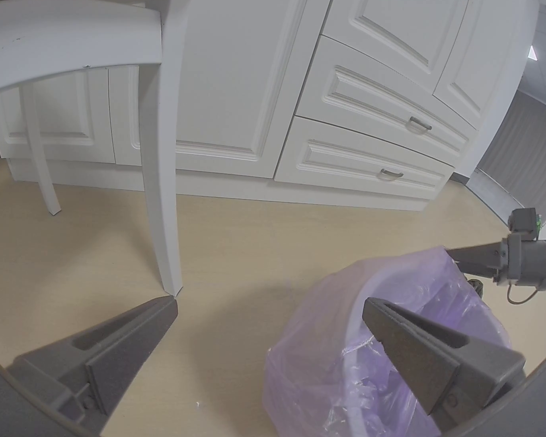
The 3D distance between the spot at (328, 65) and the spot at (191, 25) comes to 28 centimeters.
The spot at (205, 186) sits 52 centimeters from the camera.
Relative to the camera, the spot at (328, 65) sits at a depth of 36 centimeters.
